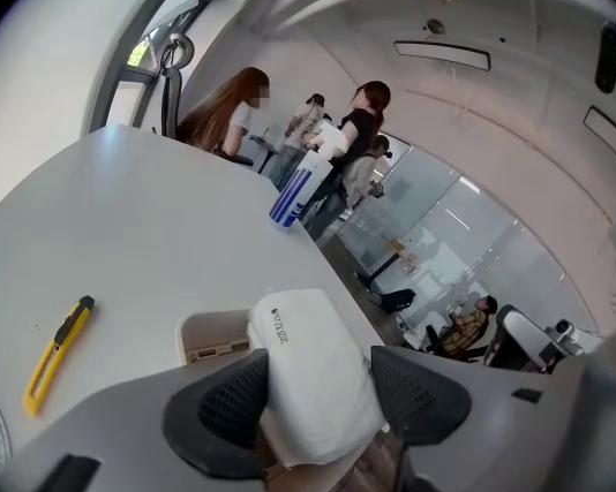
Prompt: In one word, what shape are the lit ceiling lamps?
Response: Rectangular

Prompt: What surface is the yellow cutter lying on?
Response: A smooth white tabletop

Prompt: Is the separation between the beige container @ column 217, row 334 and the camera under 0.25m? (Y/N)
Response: Y

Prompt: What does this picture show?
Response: A gripper holds a white packet over a beige container by a table with a yellow cutter and a spray bottle, while several people are in the room behind.

